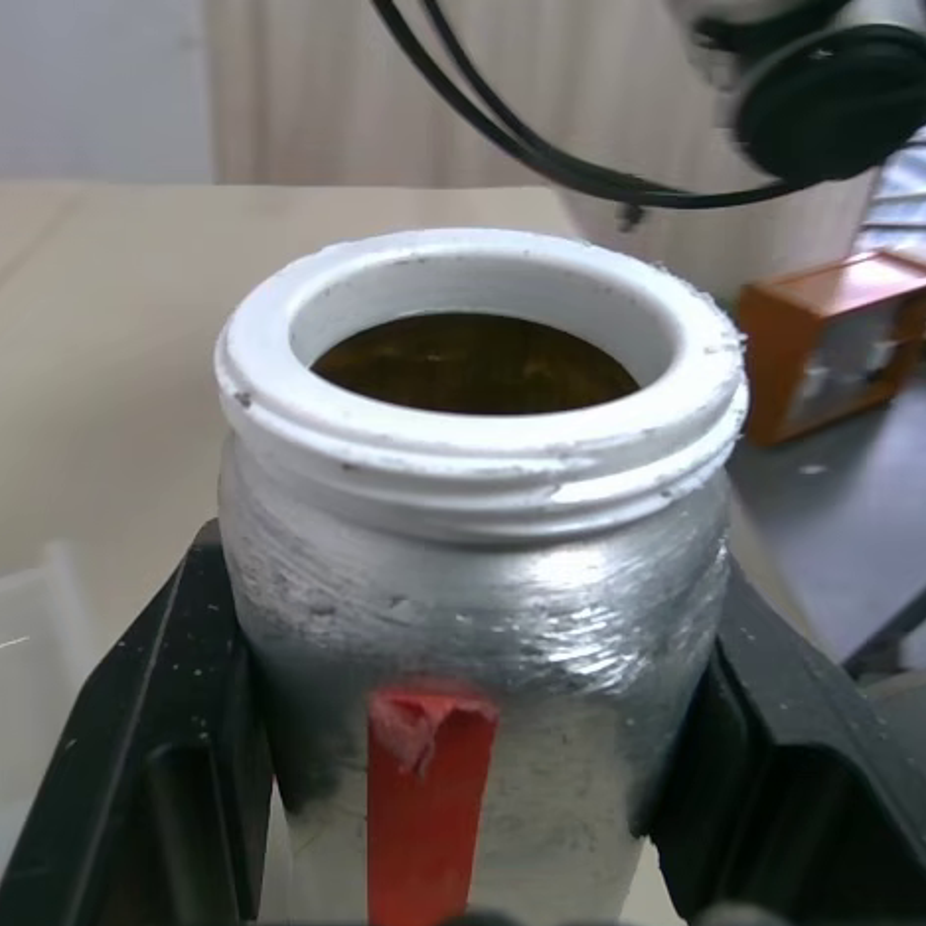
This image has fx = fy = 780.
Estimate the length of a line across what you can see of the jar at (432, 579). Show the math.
Real size ≈ 4.0 cm
Opposite edges: (231, 579), (725, 579)
Size in the image = 725 − 231 = 494 px
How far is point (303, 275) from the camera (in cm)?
6.8
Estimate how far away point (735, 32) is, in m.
0.250
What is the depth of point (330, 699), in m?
0.062
